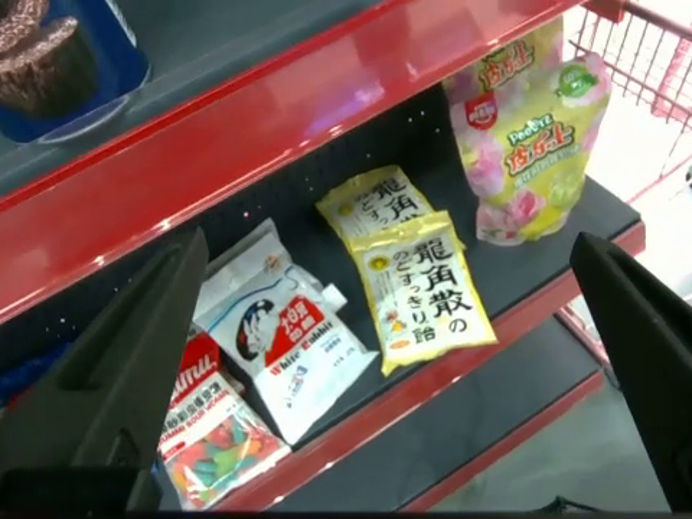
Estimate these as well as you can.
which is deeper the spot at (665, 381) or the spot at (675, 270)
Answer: spot at (675, 270)
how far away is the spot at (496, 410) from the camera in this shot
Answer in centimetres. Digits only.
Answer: 86
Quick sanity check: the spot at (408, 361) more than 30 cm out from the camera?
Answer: yep
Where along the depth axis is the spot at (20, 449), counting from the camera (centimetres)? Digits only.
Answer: 7
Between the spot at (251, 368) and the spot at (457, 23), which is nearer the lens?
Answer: spot at (457, 23)
